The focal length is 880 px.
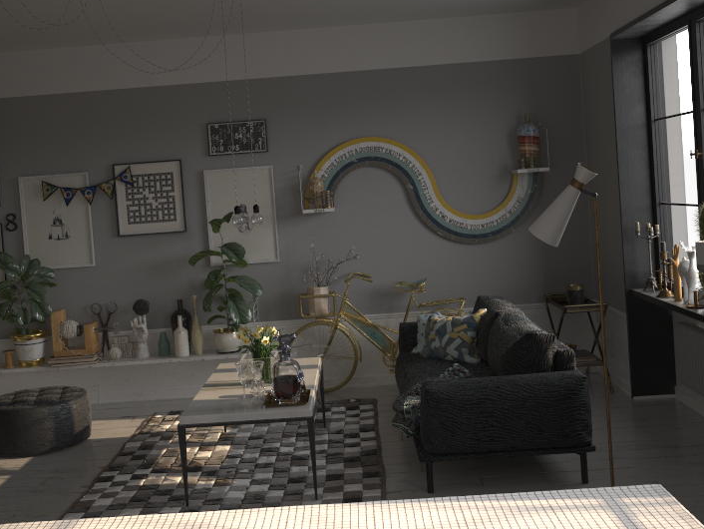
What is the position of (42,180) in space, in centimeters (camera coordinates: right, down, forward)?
(-260, -71, 730)

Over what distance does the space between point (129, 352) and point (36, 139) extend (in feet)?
6.41

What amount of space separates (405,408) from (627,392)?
2.37 meters

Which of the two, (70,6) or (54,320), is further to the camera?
(54,320)

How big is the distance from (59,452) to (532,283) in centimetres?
392

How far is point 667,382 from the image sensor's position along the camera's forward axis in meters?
6.47

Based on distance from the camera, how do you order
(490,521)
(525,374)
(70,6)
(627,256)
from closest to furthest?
(490,521) → (525,374) → (70,6) → (627,256)

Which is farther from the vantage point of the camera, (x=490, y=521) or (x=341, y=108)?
(x=341, y=108)

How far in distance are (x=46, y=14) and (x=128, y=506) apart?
3.34 metres

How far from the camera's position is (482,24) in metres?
7.21

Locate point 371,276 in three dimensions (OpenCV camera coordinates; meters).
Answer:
(0.16, 0.10, 7.37)

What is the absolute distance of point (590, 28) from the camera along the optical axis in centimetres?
686

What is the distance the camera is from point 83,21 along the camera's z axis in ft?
20.5

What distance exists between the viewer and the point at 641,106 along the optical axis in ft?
20.6

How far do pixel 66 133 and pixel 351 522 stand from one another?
18.9 ft

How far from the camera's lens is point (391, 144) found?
7.25 metres

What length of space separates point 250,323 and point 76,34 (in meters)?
2.71

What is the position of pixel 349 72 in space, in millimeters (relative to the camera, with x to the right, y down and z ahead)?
(-21, -1591, 7241)

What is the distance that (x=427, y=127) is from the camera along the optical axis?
23.9 feet

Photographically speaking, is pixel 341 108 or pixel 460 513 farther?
pixel 341 108

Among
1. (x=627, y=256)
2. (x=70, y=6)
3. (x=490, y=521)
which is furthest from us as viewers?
(x=627, y=256)

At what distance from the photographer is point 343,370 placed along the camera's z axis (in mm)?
7455

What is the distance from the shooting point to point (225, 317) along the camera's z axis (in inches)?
292
